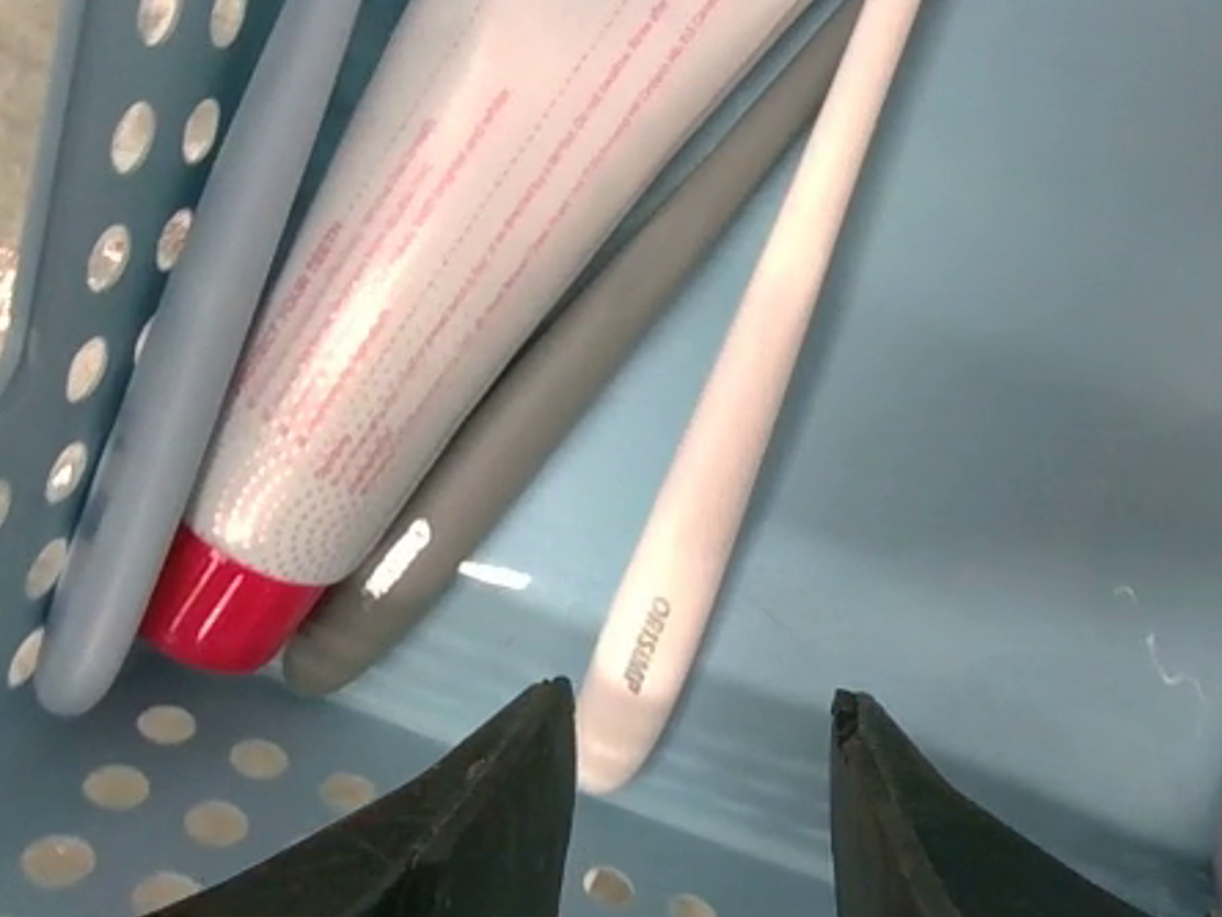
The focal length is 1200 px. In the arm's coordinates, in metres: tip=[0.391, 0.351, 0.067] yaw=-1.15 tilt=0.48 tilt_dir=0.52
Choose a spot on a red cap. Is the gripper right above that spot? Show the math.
Red cap: pixel (221, 612)
Where the gripper would land: (722, 571)
Offset right in the image: about -0.069 m
Offset up in the image: about 0.003 m
Image right, in the arm's axes = (cos(yaw), sin(yaw)) = (cos(-1.15), sin(-1.15)) = (0.408, -0.913)
Image up, in the arm's axes = (-sin(yaw), cos(yaw)) = (0.913, 0.408)
Move = offset right * image right + offset up * image up = -0.069 * (0.408, -0.913) + 0.003 * (0.913, 0.408) = (-0.025, 0.064) m
Target = tip + move = (0.391, 0.351) + (-0.025, 0.064) = (0.366, 0.415) m
Length of the move = sqrt((-0.025)^2 + 0.064^2) = 0.069 m
Lined up (within 0.02 m)? 0.069 >= 0.02, so no
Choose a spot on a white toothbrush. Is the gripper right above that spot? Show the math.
White toothbrush: pixel (667, 590)
Where the gripper would land: (722, 571)
Offset right in the image: about -0.008 m
Offset up in the image: about -0.004 m
Image right, in the arm's axes = (cos(yaw), sin(yaw)) = (cos(-1.15), sin(-1.15)) = (0.408, -0.913)
Image up, in the arm's axes = (-sin(yaw), cos(yaw)) = (0.913, 0.408)
Move = offset right * image right + offset up * image up = -0.008 * (0.408, -0.913) + (-0.004) * (0.913, 0.408) = (-0.007, 0.006) m
Target = tip + move = (0.391, 0.351) + (-0.007, 0.006) = (0.384, 0.357) m
Length of the move = sqrt((-0.007)^2 + 0.006^2) = 0.009 m
Lined up (within 0.02 m)? 0.009 < 0.02, so yes
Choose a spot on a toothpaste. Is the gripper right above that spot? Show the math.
Toothpaste: pixel (595, 12)
Where the gripper would land: (722, 571)
Offset right in the image: about -0.014 m
Offset up in the image: about 0.081 m
Image right, in the arm's axes = (cos(yaw), sin(yaw)) = (cos(-1.15), sin(-1.15)) = (0.408, -0.913)
Image up, in the arm's axes = (-sin(yaw), cos(yaw)) = (0.913, 0.408)
Move = offset right * image right + offset up * image up = -0.014 * (0.408, -0.913) + 0.081 * (0.913, 0.408) = (0.068, 0.046) m
Target = tip + move = (0.391, 0.351) + (0.068, 0.046) = (0.459, 0.397) m
Length of the move = sqrt(0.068^2 + 0.046^2) = 0.082 m
Lined up (within 0.02 m)? 0.082 >= 0.02, so no
